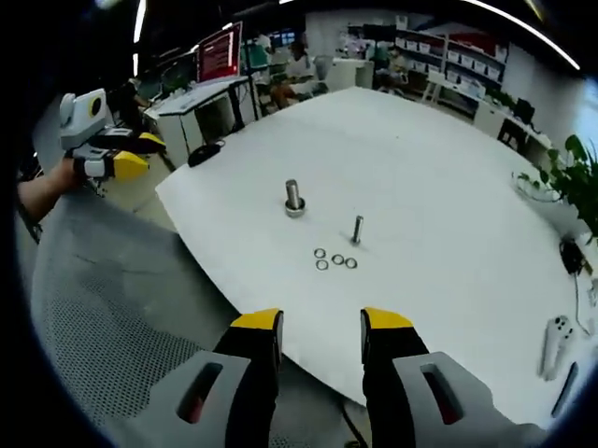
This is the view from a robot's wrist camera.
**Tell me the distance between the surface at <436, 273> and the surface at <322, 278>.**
About 17.9 centimetres.

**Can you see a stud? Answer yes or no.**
Yes.

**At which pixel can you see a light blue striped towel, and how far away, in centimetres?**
No light blue striped towel in view.

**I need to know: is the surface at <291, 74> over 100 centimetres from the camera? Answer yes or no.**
Yes.

